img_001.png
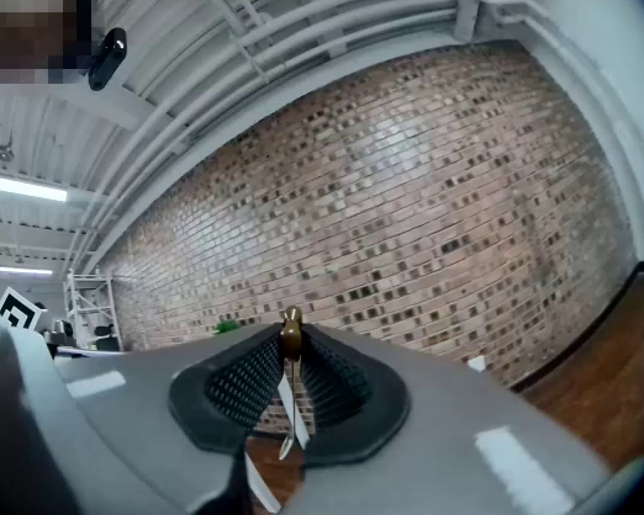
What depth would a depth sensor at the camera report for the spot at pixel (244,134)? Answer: About 119.0 cm from the camera.
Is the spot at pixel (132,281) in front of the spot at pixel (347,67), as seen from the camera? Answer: no
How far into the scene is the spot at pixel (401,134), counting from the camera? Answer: Estimated at 87.3 cm.
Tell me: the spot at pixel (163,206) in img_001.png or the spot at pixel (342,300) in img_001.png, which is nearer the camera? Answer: The spot at pixel (342,300) in img_001.png.
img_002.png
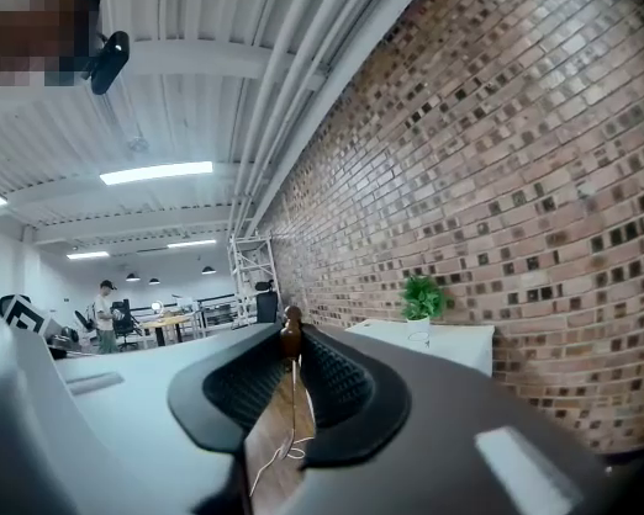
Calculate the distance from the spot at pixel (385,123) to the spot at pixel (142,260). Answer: Roughly 570.4 cm.
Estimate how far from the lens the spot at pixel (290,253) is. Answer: The camera is 235.0 cm from the spot at pixel (290,253).
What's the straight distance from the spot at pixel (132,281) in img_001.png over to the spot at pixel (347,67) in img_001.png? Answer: I'd say 350.3 cm.
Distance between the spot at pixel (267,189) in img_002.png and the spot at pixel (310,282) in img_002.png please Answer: That's roughly 174.5 cm.
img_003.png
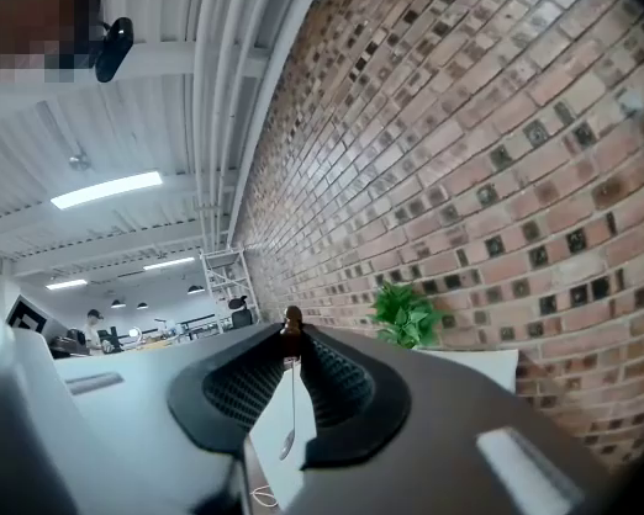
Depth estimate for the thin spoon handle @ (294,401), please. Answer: Maybe 57.2 cm.
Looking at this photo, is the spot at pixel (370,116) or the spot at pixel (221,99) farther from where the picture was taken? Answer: The spot at pixel (221,99) sits farther back.
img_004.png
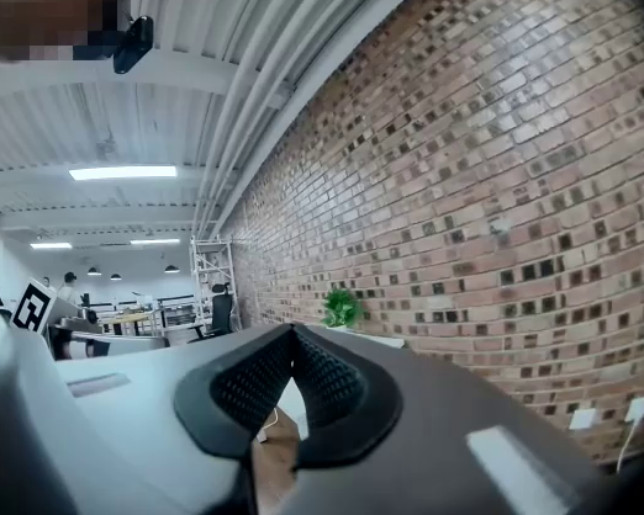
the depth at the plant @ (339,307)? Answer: 97.1 cm, roughly.
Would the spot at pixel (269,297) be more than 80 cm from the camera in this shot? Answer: yes
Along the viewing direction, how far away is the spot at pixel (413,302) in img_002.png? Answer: 83.3 cm, roughly.
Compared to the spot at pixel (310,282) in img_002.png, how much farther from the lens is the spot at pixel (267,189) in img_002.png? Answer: by 77.4 cm
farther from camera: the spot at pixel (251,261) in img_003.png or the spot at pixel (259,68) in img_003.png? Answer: The spot at pixel (251,261) in img_003.png, it's more distant.
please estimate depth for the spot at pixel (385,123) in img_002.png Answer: About 89.6 cm from the camera.
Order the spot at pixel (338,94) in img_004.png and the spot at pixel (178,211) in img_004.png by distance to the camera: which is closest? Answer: The spot at pixel (338,94) in img_004.png, I think.
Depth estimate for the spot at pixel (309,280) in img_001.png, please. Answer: About 106.0 cm.
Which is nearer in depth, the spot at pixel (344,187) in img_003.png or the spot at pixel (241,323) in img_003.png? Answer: Pretty sure it's the spot at pixel (344,187) in img_003.png.
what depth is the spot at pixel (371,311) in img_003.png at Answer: Its depth is about 79.8 cm.
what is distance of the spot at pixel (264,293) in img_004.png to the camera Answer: Maybe 199.6 cm.
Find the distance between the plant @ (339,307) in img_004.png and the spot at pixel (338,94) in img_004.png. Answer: About 126.2 cm.
